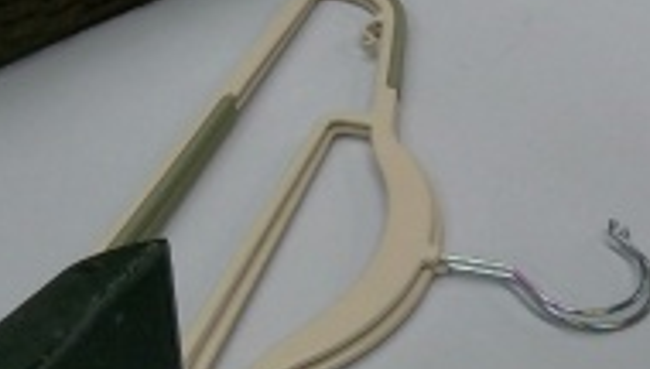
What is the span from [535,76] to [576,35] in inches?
1.84

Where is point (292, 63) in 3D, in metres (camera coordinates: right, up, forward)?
(-0.016, 0.064, 0.406)

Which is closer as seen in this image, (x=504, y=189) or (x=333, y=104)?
(x=504, y=189)

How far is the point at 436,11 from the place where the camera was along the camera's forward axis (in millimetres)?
429

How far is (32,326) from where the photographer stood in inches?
3.04

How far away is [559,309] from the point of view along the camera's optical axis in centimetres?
25.6

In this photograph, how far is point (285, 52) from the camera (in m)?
0.415

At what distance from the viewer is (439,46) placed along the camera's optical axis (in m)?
0.401

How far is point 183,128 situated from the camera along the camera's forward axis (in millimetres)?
372

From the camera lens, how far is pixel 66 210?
1.101 feet

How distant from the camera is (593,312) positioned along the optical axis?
25.2cm

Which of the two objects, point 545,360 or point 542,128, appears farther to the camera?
point 542,128

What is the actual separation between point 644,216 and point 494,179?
0.065 m

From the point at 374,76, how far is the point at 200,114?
89 millimetres

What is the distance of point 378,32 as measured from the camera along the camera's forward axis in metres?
0.414

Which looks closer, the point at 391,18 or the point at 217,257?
the point at 217,257

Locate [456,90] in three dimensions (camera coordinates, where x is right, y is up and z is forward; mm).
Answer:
(66, 47, 368)

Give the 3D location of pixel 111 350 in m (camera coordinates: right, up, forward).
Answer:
(-0.022, -0.018, 0.082)

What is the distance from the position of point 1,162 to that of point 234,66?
0.397 ft

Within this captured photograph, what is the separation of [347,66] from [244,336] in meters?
0.177

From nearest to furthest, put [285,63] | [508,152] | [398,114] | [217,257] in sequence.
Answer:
[217,257]
[508,152]
[398,114]
[285,63]

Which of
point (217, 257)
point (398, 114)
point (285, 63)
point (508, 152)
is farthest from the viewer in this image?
point (285, 63)

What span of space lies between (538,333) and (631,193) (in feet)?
0.280
